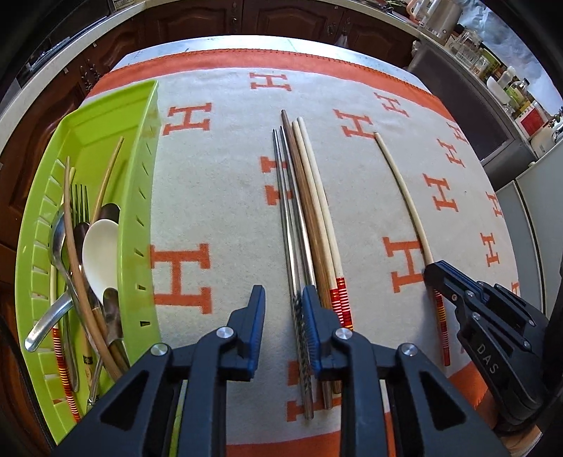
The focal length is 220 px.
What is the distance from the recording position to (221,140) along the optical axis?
166 mm

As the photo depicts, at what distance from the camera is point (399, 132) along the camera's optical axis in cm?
21.3

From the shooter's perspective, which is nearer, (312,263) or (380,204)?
(312,263)

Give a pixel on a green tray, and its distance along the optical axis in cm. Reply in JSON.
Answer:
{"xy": [141, 141], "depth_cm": 10.9}

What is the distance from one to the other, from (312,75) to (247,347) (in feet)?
1.006

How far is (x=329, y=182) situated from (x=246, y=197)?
0.067m

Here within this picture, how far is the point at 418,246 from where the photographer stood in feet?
0.530

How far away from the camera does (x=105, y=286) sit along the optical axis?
3.49 inches

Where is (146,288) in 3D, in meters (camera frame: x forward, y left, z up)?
(0.110, 0.080, -0.030)

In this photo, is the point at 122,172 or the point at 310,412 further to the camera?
the point at 122,172

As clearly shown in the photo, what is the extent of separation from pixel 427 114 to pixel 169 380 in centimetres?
43.5

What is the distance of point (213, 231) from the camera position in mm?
140

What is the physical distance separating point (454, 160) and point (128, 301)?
38.7cm

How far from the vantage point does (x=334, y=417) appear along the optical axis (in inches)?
4.24

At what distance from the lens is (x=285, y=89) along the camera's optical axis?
0.205 meters

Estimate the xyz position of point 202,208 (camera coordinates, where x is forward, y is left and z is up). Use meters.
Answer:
(0.144, 0.054, 0.021)

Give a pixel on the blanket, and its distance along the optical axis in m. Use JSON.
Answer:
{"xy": [225, 183], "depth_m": 0.153}

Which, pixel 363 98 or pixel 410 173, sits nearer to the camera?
pixel 410 173

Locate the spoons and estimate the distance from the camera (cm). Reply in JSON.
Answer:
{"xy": [100, 253], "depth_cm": 9.4}

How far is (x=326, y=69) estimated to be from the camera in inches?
9.47
